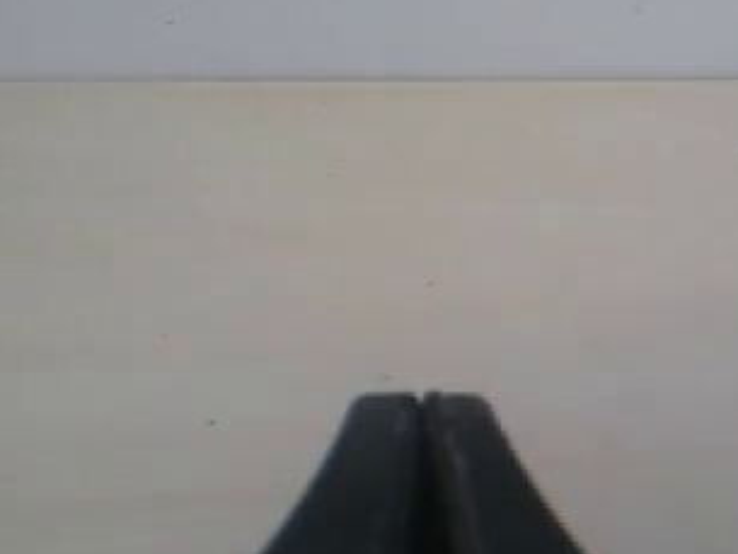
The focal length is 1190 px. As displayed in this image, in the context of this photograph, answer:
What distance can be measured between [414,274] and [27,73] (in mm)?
248

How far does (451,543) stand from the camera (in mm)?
90

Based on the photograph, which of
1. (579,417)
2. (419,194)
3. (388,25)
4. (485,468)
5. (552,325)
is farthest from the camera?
(388,25)

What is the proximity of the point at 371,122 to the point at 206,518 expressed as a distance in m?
0.26

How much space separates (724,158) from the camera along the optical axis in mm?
603

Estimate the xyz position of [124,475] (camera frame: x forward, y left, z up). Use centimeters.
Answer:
(43.0, 8.5, -6.9)

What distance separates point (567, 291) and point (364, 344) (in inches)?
3.75

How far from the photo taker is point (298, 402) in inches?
18.10

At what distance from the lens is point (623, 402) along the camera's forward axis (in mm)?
467

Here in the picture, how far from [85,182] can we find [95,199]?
0.01 m

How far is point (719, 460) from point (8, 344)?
0.28m

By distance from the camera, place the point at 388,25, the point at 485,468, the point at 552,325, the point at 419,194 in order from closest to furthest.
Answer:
the point at 485,468 < the point at 552,325 < the point at 419,194 < the point at 388,25

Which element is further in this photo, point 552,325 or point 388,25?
point 388,25

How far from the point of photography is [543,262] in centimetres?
53.1

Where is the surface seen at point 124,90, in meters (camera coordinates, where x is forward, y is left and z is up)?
(0.623, 0.128, 0.098)

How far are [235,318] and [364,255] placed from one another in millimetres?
68

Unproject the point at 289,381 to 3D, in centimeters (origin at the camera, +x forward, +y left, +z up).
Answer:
(46.8, 3.1, -4.0)

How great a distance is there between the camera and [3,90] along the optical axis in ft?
2.02

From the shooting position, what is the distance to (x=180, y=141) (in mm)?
590

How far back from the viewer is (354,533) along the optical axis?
0.296 feet

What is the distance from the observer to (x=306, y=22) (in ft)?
2.03

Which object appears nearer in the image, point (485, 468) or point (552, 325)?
point (485, 468)
